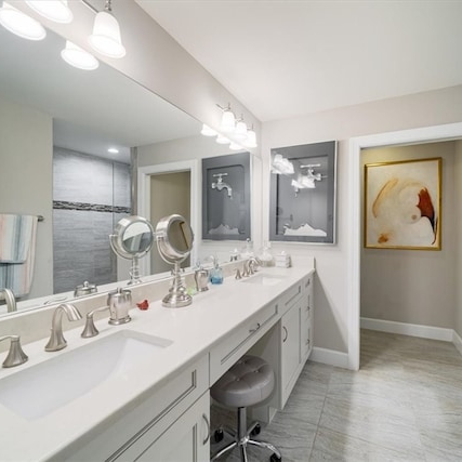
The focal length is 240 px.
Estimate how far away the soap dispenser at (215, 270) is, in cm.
179.9
